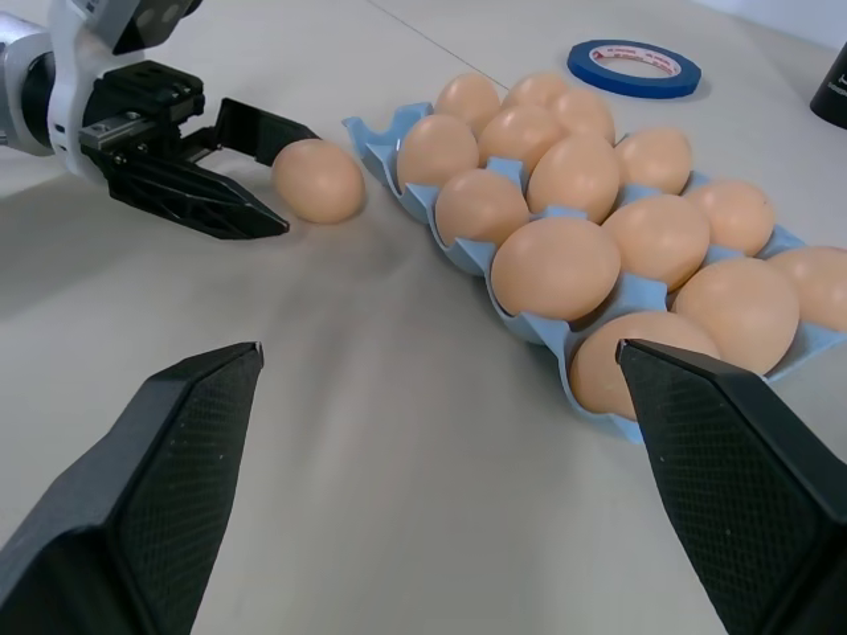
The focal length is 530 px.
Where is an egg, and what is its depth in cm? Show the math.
Pixel: (557, 267)
Opposite edges: (494, 260), (617, 274)
Size in pixels = sqrt((617 - 494)**2 + (274 - 260)**2) = 124 px
Real size ~ 4.6 cm
Distance from the camera = focal length * real size / size in pixels = 530 * 4.6 / 124 = 19.7 cm
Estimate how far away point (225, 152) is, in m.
0.317
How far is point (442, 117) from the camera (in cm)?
26.5
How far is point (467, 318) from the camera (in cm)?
24.1
